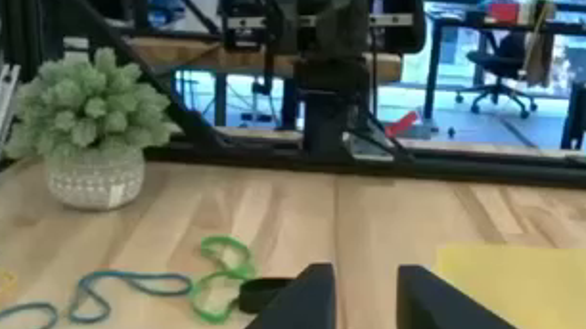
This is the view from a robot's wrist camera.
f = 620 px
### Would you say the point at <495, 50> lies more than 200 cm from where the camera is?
yes

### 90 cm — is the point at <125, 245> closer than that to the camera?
yes

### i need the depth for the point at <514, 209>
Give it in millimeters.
679 mm

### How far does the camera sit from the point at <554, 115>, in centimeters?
397.7 cm

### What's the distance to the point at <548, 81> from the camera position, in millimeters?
3847 mm

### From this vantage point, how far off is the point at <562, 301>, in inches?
16.8 in

